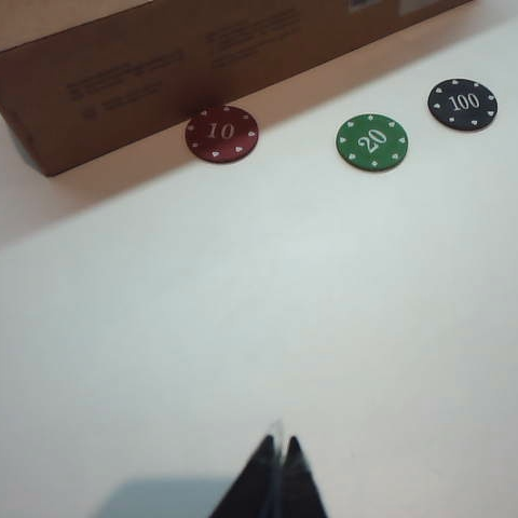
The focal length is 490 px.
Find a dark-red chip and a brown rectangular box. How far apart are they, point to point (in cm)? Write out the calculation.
Dark-red chip: at (221, 134), depth ~ 25.9 cm
Brown rectangular box: at (135, 65), depth ~ 22.6 cm
Difference in the image plane ~ 4.0 cm
Depth difference = 25.9 - 22.6 = 3.3 cm
Distance = sqrt(difference in the image plane**2 + depth difference**2) = sqrt(4.0**2 + 3.3**2) = 5.2 cm
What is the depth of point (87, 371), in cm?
19.8
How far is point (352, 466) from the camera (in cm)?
18.3
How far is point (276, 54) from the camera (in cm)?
26.7
